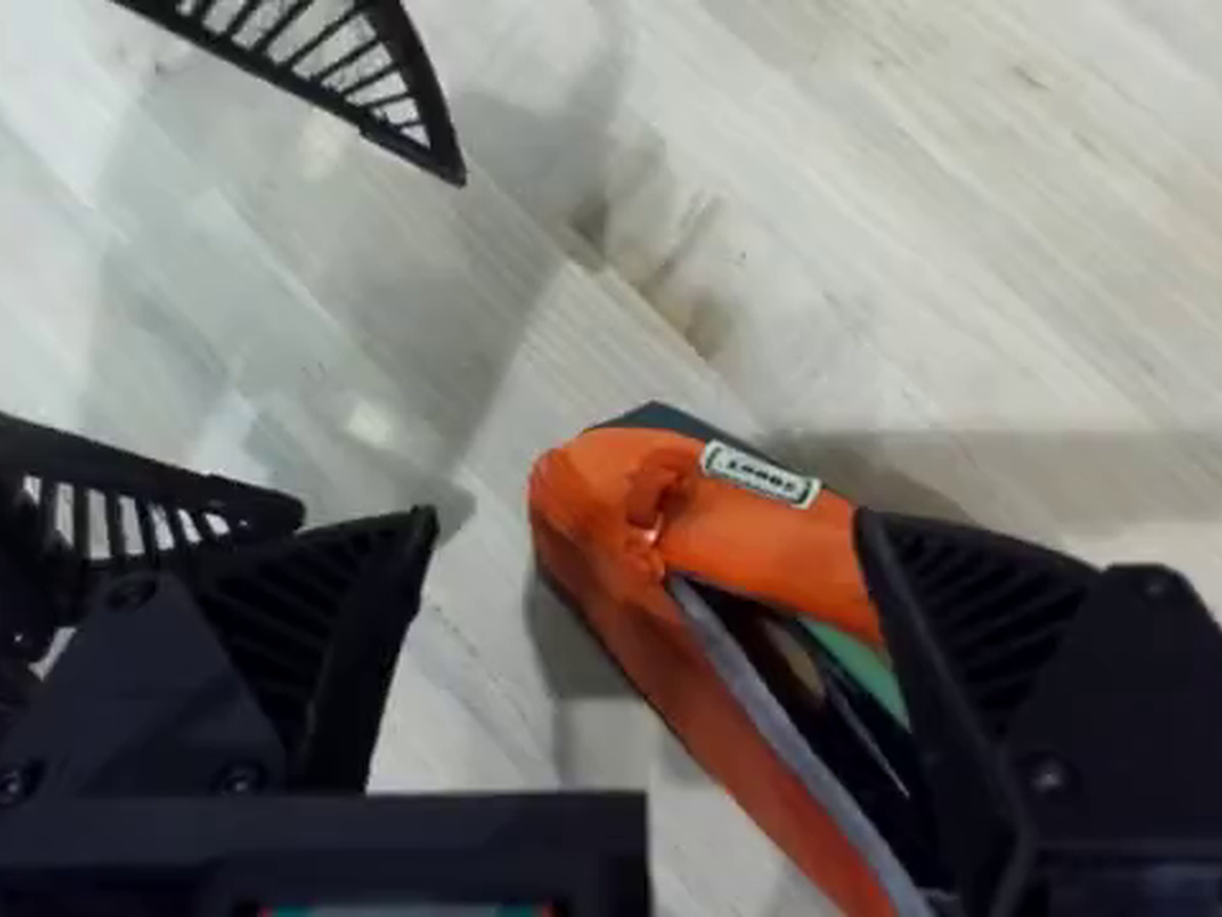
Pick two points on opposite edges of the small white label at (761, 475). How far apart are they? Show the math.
True span ≈ 3.7 cm
Opposite edges: (704, 455), (817, 495)
Span in pixels = √((817 - 704)² + (495 - 455)²) = 120 px
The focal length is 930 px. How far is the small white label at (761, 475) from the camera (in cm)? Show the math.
Depth = focal length · true span / span in pixels = 930 · 3.7 / 120 = 28.7 cm
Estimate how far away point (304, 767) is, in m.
0.117
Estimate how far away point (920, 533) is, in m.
0.162
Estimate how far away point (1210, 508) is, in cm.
30.5
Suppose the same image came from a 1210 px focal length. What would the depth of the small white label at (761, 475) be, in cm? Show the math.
Depth = focal length · true span / span in pixels = 1210 · 3.7 / 120 = 37.3 cm
